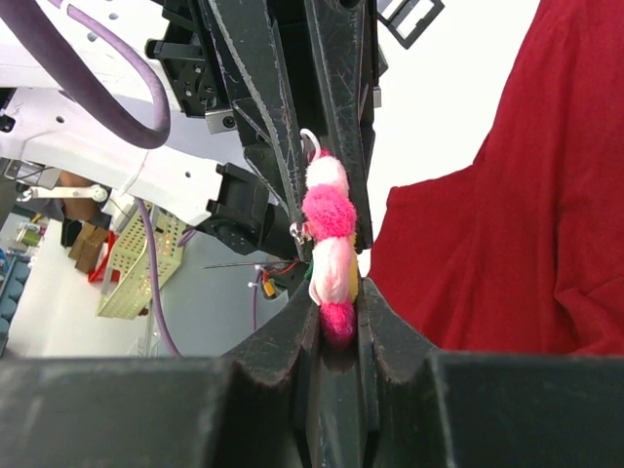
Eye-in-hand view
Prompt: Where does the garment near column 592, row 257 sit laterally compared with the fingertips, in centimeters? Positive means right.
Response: +17.1

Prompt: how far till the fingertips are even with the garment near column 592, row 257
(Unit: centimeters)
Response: 9.0

